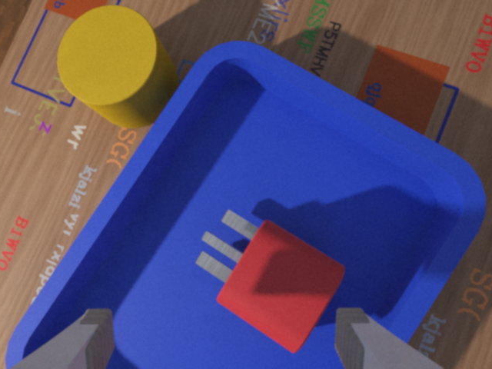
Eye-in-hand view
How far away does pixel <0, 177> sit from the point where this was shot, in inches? Depth: 8.1 inches.
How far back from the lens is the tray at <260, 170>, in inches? I'd estimate 7.6 inches.
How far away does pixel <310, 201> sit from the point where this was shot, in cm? It's 18.9 centimetres away.
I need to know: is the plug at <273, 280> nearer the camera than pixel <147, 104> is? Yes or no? yes
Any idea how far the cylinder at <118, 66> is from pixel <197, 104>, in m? Estimated: 0.040 metres.
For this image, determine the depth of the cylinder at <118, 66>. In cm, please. 16.9 centimetres from the camera.
